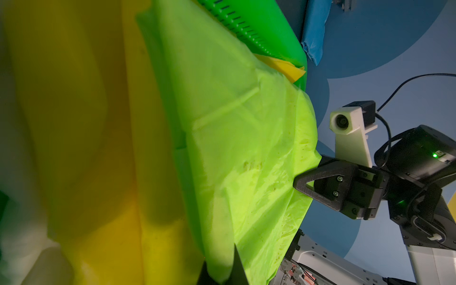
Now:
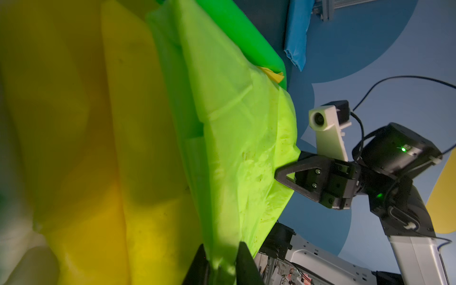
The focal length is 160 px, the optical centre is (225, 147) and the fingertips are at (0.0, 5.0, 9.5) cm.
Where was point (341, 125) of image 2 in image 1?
[367, 128]
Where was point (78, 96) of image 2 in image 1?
[97, 91]
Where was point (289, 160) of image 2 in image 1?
[309, 167]
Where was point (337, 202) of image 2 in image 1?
[362, 212]
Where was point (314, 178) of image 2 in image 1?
[335, 186]
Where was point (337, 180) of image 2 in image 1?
[361, 188]
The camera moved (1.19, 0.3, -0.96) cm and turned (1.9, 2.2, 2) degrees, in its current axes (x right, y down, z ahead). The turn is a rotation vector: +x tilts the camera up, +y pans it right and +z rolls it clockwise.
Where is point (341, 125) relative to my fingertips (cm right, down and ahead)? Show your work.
Match in image 1: (367, 128)
Lens distortion: small
With the camera's turn undone = (367, 128) rotated by (-1.9, -2.2, -2) degrees = (355, 129)
Shift in x = 355 − 341 = 14 px
Pixels from centre = 355 − 225 = 130 px
Depth = (focal length × move right − pixels from centre × move ahead) / shift = (160 × 1.19 − 130 × (-0.96)) / 14 = (190.4 − (-124.8)) / 14 = 315.2 / 14 = 22.5 cm
Right of the camera ≈ 16.4 cm
Down from the camera ≈ -2.9 cm
From the fingertips = (right, down, depth) − fingertips = (16.4, -2.9, 22.5) − (0.0, 5.0, 9.5) = (16.4, -7.9, 13.0) cm
Would the fingertips close on that exact spot? no
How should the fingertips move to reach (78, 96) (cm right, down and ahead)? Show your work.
Match in image 1: (97, 91)
Lens distortion: small
With the camera's turn undone = (97, 91) rotated by (-1.9, -2.2, -2) degrees = (86, 100)
Shift in x = 86 − 78 = 8 px, too small to triangulate
Estimated depth ≈ 7.6 cm
Right of the camera = (x − centre x) × depth / focal length = (78 − 225) × 7.6 / 160 = -7.0 cm
Down from the camera = (y − centre y) × depth / focal length = (96 − 147) × 7.6 / 160 = -2.4 cm
From the fingertips = (right, down, depth) − fingertips = (-7.0, -2.4, 7.6) − (0.0, 5.0, 9.5) = (-7.0, -7.4, -1.9) cm
Would the fingertips close on that exact spot? no
